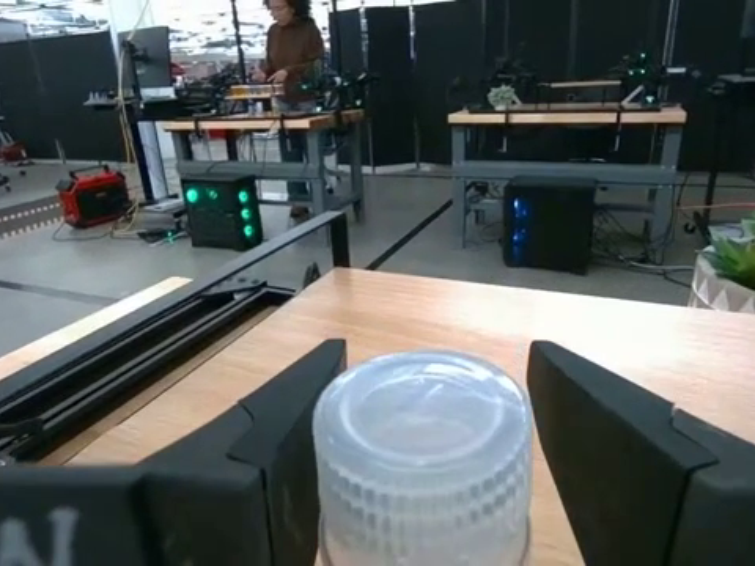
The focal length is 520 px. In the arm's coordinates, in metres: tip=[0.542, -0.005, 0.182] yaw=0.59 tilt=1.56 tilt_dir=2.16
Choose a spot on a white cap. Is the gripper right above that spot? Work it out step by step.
White cap: at (422, 417)
Going straight down, the gripper lands at: (454, 520)
Error right in the image ~ -0.004 m
Error up in the image ~ -0.029 m, ignoring height (the point only appears above the landing spot because of the viewpoint)
Image right, in the arm's axes = (cos(yaw), sin(yaw)) = (cos(0.59), sin(0.59)) = (0.831, 0.556)
Image up, in the arm's axes = (-sin(yaw), cos(yaw)) = (-0.556, 0.831)
Move = error right * image right + error up * image up = -0.004 * (0.831, 0.556) + (-0.029) * (-0.556, 0.831) = (0.013, -0.026) m
Goal = tip + move = (0.542, -0.005) + (0.013, -0.026) = (0.555, -0.031) m
Distance to move = sqrt(0.013**2 + (-0.026)**2) = 0.029 m
Lined up (within 0.02 m)? 0.029 >= 0.02, so no
